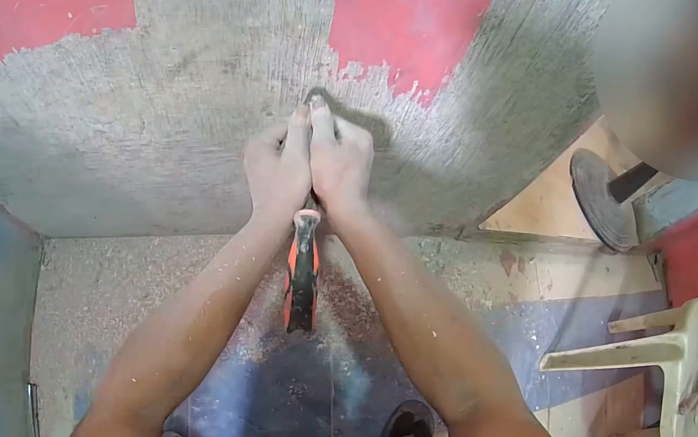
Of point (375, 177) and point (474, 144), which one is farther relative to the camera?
point (375, 177)

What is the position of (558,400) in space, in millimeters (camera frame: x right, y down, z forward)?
(604, 468, 718)

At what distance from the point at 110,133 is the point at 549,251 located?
3.510 feet

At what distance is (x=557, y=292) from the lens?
853 mm

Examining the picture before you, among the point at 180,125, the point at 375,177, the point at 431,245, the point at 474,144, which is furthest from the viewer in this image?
the point at 431,245

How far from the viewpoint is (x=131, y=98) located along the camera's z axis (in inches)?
13.04

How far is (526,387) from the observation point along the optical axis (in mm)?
723

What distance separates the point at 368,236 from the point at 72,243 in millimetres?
757

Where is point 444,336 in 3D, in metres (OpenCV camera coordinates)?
(0.090, 0.105, 0.293)

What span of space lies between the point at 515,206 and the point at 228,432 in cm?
89.4

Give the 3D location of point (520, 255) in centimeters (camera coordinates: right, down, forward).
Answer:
(48.4, 8.9, 87.4)

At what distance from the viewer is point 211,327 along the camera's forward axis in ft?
0.932

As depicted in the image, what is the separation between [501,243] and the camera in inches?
34.31

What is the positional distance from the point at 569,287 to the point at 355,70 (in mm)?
900

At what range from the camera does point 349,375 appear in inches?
26.26

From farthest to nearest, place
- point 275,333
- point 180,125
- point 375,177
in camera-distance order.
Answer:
1. point 275,333
2. point 375,177
3. point 180,125

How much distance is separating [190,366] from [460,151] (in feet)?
1.518

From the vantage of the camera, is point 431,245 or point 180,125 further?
point 431,245

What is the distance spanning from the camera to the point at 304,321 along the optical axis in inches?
12.73

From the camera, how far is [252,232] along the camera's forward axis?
322 mm

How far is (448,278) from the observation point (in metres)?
0.810

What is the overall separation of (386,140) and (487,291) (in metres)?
0.535
